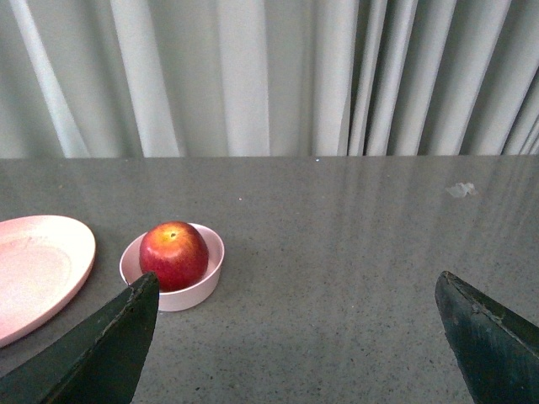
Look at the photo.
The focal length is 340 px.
* **finger alignment to the bowl at 192,293:** 9.1 cm to the left / 19.0 cm down
* **the apple at 174,255 lateral side:** left
* **TCP to the bowl at 192,293 along tool axis:** 18.7 cm
